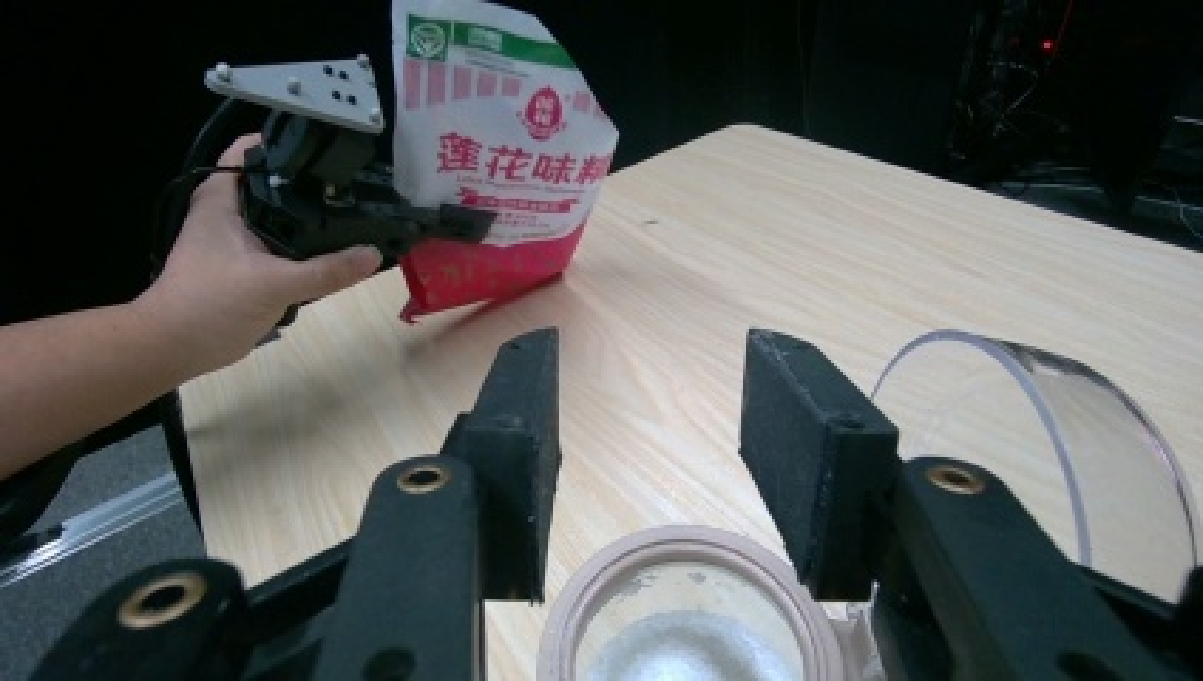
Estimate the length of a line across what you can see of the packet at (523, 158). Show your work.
Actual size ≈ 13.4 cm
Endpoints: (395, 161), (610, 157)
Size in pixels = √((610 − 395)² + (161 − 157)²) = 215 px
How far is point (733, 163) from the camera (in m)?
0.61
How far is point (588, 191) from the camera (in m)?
0.41
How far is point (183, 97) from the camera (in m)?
0.83
